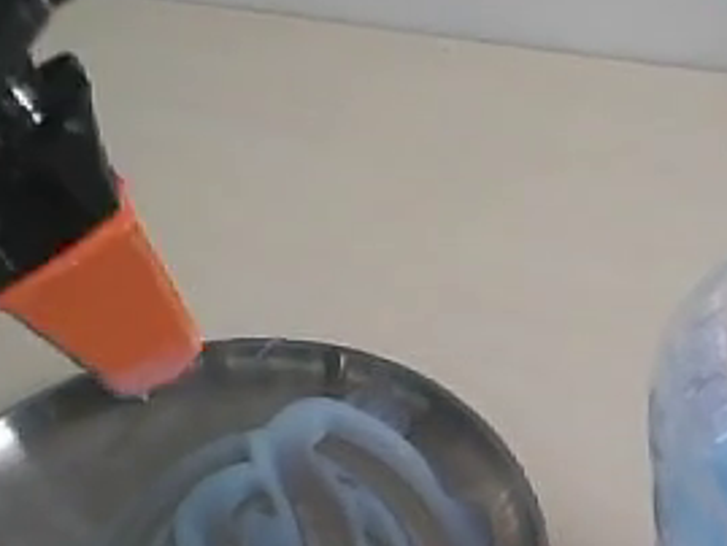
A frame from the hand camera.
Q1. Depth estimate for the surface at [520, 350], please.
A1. about 546 millimetres

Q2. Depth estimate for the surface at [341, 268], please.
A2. about 606 millimetres

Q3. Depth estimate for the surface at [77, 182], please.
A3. about 324 millimetres

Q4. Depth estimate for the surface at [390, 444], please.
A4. about 511 millimetres

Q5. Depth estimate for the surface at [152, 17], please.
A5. about 812 millimetres

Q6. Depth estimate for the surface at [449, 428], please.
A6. about 507 millimetres

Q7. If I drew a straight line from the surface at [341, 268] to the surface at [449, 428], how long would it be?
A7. about 123 millimetres

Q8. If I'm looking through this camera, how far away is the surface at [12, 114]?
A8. about 318 millimetres

